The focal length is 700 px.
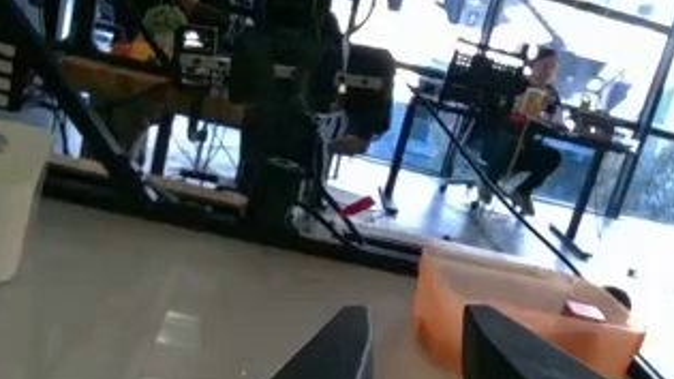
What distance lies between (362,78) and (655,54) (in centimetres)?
455.3

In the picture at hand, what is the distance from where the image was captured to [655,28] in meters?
4.530

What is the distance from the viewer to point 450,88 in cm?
416.2

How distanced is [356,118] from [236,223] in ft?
0.682

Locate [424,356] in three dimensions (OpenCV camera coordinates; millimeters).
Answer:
(75, 141, 575)

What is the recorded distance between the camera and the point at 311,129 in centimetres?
72.5

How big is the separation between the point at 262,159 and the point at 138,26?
133.6cm

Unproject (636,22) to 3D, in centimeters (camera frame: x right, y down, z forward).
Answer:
(198.8, -110.3, 452.9)

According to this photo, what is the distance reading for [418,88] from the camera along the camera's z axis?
164.96 inches

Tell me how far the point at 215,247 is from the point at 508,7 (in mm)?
4218

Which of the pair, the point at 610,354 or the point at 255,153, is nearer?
the point at 610,354

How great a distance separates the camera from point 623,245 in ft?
14.603

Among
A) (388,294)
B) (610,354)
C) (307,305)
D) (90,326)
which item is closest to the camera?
(90,326)

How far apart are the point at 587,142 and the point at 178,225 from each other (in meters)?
3.996

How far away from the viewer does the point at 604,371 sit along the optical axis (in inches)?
22.21

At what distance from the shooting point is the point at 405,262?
763mm

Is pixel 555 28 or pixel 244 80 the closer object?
pixel 244 80

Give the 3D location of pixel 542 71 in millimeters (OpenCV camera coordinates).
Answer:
(1295, -737, 4322)

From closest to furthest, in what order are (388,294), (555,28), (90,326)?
(90,326) → (388,294) → (555,28)

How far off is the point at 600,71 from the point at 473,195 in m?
1.195

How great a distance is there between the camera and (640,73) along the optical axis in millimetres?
4581

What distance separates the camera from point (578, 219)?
4.497m
